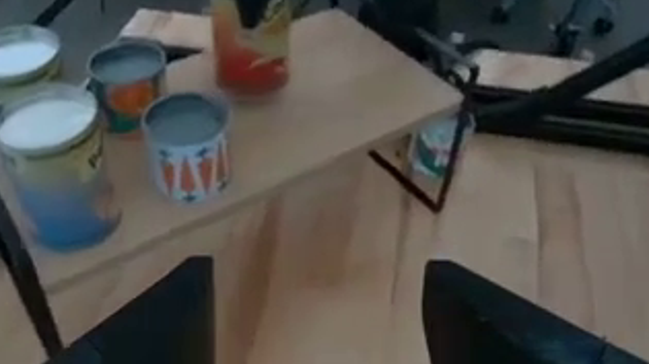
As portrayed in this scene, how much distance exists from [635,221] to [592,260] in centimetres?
8.5

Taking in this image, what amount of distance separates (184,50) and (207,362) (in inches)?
33.39

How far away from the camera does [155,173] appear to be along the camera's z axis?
49.6 cm

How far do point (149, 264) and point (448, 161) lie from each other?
31.2 centimetres

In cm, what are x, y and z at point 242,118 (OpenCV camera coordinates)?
(-7.3, -5.6, 58.1)

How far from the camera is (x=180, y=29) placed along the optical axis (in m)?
0.957

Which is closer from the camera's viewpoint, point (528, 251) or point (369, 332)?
point (369, 332)

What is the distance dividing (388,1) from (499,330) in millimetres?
658

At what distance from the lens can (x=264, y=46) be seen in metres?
0.554

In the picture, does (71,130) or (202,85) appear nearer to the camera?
(71,130)

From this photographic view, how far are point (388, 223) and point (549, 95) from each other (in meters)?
0.253

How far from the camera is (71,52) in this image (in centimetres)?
239.4

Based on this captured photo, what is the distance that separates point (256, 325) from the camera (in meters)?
0.601

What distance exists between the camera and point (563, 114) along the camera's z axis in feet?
2.717

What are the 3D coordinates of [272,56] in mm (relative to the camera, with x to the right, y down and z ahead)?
(-45, -107, 567)

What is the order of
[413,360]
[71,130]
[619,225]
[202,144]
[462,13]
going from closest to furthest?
[71,130] → [202,144] → [413,360] → [619,225] → [462,13]

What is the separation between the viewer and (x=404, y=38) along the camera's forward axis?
707 mm

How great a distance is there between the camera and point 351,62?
653mm

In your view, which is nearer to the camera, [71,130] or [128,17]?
[71,130]

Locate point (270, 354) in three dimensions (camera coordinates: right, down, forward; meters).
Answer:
(-0.048, 0.151, 0.580)

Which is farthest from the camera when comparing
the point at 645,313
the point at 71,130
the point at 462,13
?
the point at 462,13

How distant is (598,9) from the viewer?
261.7 cm

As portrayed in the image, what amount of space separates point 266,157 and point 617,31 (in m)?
2.444
